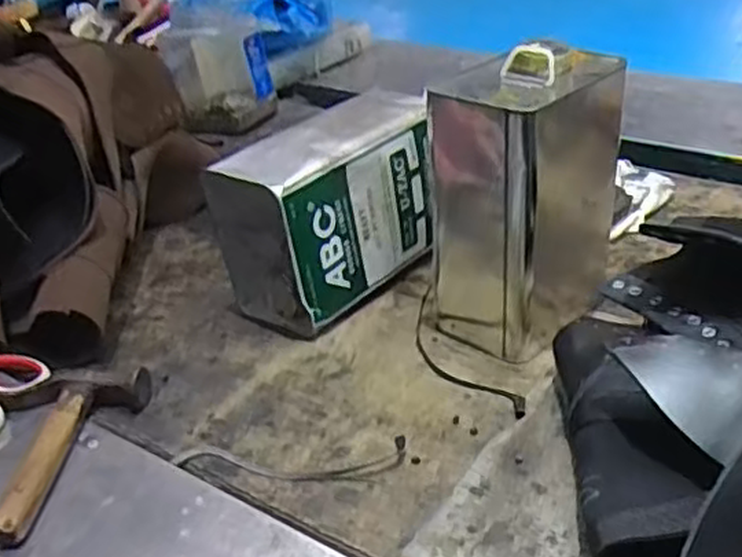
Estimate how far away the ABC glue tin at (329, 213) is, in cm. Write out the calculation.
Edges: (317, 113), (316, 336)
Actual span ≈ 22.1 cm
Apparent span = √((317 - 316)² + (336 - 113)²) = 223 px
Focal length ≈ 770 px
Distance = focal length × actual span / apparent span = 770 × 22.1 / 223 = 76.3 cm
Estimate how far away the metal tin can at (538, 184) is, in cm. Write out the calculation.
Edges: (526, 44), (526, 361)
Actual span ≈ 28.3 cm
Apparent span = 361 - 44 = 317 px
Distance = focal length × actual span / apparent span = 770 × 28.3 / 317 = 68.7 cm
